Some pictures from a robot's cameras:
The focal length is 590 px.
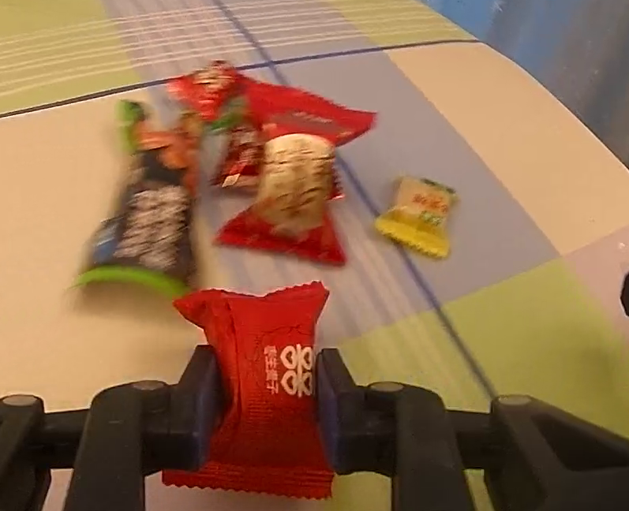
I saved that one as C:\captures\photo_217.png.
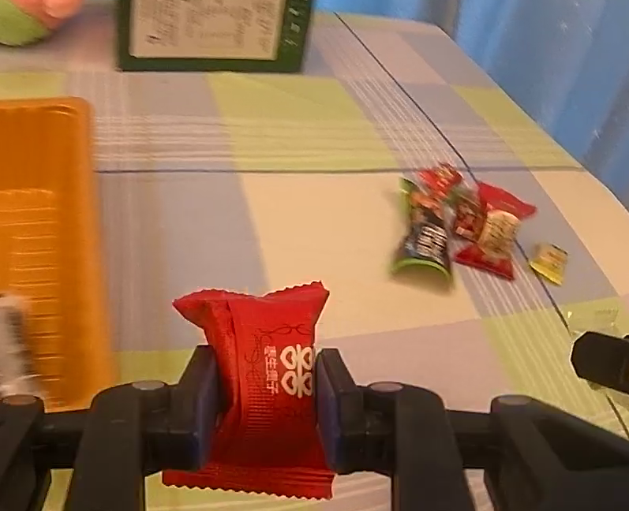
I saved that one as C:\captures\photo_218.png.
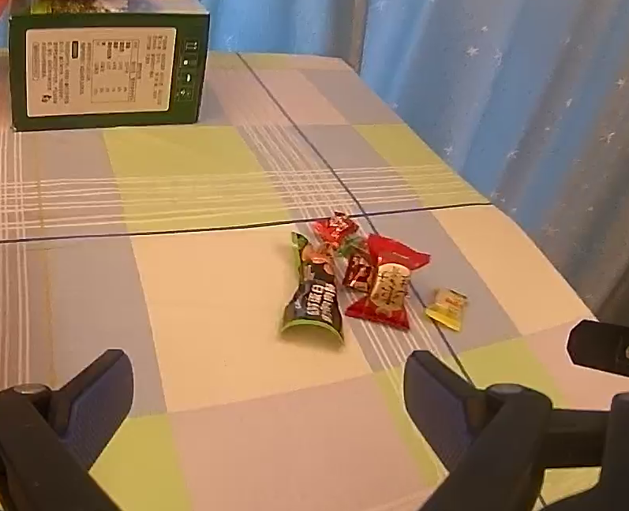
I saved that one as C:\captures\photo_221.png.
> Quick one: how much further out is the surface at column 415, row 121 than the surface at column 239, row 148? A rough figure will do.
451 millimeters.
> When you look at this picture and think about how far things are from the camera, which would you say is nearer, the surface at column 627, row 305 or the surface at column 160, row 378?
The surface at column 160, row 378.
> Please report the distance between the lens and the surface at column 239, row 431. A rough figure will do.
358 millimeters.
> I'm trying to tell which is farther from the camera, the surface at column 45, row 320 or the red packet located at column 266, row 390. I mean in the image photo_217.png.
The surface at column 45, row 320.
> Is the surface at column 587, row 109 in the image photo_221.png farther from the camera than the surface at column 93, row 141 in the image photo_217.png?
Yes.
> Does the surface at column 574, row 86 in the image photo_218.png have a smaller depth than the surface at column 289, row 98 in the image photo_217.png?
No.
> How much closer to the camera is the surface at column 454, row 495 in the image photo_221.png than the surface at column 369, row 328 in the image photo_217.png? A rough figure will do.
149 millimeters.
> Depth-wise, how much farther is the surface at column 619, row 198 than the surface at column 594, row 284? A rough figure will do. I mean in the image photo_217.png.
46 millimeters.
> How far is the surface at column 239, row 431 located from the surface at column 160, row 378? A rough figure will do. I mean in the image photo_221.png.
63 millimeters.
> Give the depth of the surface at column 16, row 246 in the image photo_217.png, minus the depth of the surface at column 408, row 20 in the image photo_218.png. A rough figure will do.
-659 millimeters.
